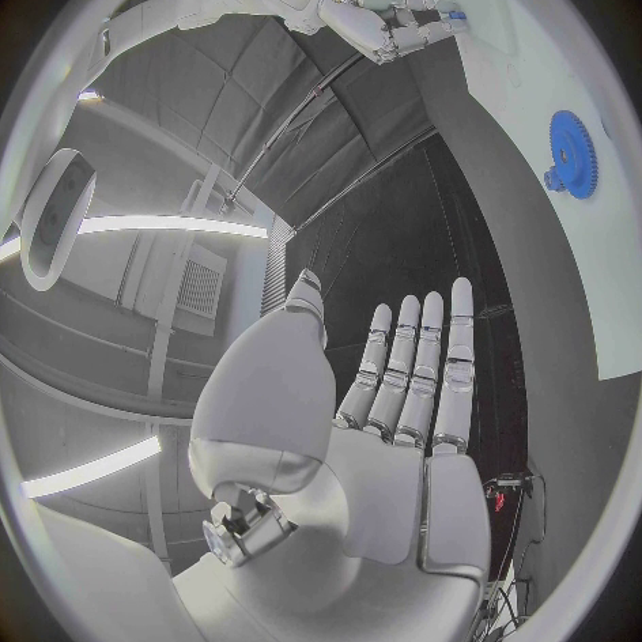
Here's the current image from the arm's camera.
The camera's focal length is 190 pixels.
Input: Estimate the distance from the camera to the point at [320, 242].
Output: I'd estimate 118.7 centimeters.
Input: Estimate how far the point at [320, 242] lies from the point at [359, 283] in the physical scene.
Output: About 41.3 centimeters.
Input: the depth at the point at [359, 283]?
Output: Roughly 94.4 centimeters from the viewpoint.
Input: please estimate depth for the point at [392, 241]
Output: 84.2 centimeters or so.
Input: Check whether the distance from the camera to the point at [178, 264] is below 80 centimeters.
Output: nope
